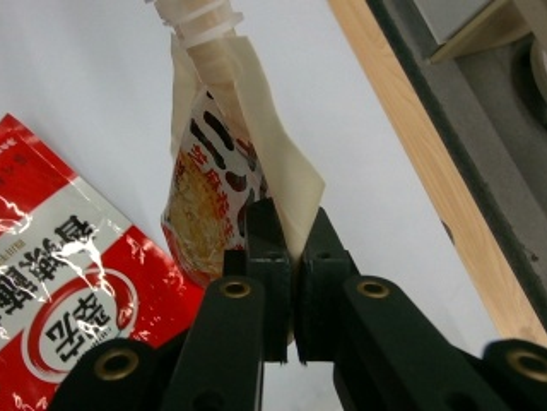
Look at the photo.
Prompt: Need depth of pixel (351, 31) from the camera.
A) 49.0 cm
B) 27.1 cm
C) 88.6 cm
D) 15.0 cm
Response: A)

Prompt: Find the distance between pixel (436, 209) and the camera.
A) 192.6 cm
B) 45.1 cm
C) 93.2 cm
Response: B)

Prompt: Let me know whether pixel (264, 50) is farther from the camera than 30 cm.
A) Yes
B) No
Response: A)

Prompt: Give the depth of pixel (62, 220) relative to the camera.
A) 27.1 cm
B) 3.5 cm
C) 6.9 cm
D) 13.7 cm
Response: A)

Prompt: does pixel (62, 343) sit closer to the lens than pixel (429, 81) does
A) No
B) Yes
Response: B)

Prompt: How much distance separates the camera from pixel (488, 218)?
A) 207.4 cm
B) 133.9 cm
C) 86.4 cm
Response: B)

Prompt: What is the distance between pixel (436, 209) and pixel (488, 218), measured point to point?
A) 104.6 cm
B) 204.6 cm
Response: A)

